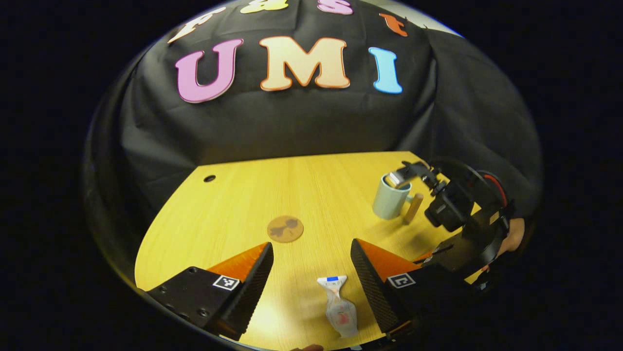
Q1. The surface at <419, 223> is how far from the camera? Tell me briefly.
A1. Somewhere near 32.2cm.

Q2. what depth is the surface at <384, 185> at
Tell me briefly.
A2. I'd estimate 31.3cm.

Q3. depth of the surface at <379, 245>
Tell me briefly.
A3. 28.4cm, roughly.

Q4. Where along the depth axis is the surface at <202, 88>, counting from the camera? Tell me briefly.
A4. It's 40.1cm away.

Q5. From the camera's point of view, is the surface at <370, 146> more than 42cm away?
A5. yes

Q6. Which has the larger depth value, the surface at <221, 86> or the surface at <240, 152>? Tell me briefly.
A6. The surface at <240, 152> is farther.

